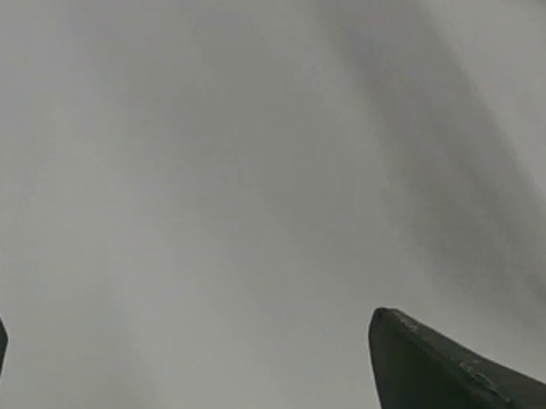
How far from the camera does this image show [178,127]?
1.159ft

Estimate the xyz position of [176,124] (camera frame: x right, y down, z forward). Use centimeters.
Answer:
(-5.5, -4.5, 35.4)

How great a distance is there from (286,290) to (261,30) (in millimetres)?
183

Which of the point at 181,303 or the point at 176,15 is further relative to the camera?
the point at 176,15

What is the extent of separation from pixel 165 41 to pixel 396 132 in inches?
6.34

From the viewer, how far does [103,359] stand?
0.272 meters

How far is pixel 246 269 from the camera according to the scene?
329 mm

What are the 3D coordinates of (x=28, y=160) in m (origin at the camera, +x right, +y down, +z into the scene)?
(-0.122, -0.022, 0.303)

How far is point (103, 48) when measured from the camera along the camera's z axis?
0.357m

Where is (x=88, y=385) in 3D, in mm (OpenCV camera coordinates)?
(-81, 79, 263)

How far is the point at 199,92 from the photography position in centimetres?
37.2

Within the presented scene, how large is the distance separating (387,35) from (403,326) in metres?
0.377

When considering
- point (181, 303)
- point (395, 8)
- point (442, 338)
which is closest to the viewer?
point (442, 338)

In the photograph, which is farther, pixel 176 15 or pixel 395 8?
pixel 395 8

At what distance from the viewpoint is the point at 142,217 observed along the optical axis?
12.43 inches

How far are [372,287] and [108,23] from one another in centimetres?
21.5

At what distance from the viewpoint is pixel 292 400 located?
304mm

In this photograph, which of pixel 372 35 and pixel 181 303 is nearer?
pixel 181 303

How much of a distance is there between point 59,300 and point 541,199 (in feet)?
1.122

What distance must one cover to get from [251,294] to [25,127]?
0.143 m

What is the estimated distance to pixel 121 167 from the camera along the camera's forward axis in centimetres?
32.5

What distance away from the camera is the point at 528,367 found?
0.384 meters

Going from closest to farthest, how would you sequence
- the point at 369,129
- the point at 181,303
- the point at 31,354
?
the point at 31,354 → the point at 181,303 → the point at 369,129
